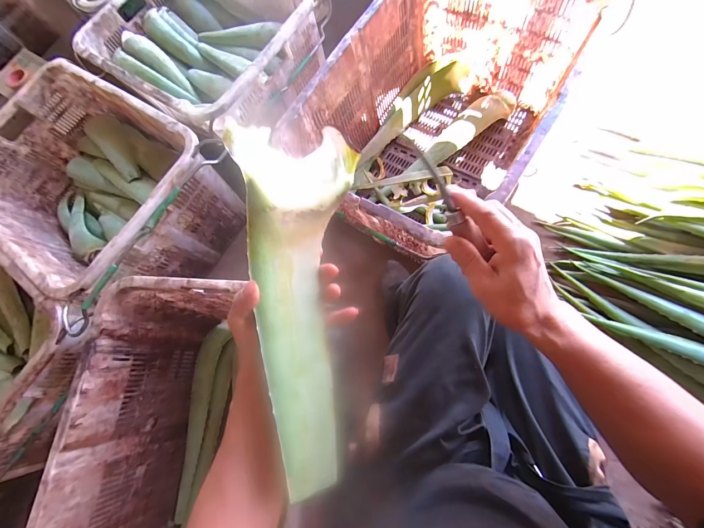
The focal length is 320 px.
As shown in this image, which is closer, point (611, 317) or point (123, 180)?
point (611, 317)

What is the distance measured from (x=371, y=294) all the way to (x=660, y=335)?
0.67m

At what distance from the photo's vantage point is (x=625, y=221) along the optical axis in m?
0.81

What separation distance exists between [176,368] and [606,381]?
2.949 feet

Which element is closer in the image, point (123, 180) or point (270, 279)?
point (270, 279)

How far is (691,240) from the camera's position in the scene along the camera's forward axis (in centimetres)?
74.1

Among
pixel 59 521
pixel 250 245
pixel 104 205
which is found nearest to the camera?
pixel 250 245

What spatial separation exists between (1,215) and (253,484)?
43.73 inches

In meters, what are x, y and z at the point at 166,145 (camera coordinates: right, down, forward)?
(-0.601, -0.385, 1.025)

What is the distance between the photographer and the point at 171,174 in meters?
0.72

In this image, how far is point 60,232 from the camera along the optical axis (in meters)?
1.05

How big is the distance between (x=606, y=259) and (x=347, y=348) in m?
0.71

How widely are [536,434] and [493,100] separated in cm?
92.5

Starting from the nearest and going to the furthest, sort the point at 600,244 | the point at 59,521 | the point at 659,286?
the point at 59,521 < the point at 659,286 < the point at 600,244

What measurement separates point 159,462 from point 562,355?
0.93 metres

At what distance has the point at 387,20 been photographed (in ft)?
2.61

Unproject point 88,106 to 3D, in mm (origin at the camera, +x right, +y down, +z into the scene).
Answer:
(-890, -534, 1071)

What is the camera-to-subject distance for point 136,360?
71.4 cm

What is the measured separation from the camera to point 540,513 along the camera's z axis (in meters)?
0.34

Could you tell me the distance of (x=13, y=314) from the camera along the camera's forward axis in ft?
2.98

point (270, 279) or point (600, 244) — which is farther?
point (600, 244)

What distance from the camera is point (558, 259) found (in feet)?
2.77

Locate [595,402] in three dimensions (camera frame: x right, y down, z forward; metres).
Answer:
(0.204, 0.116, 0.265)
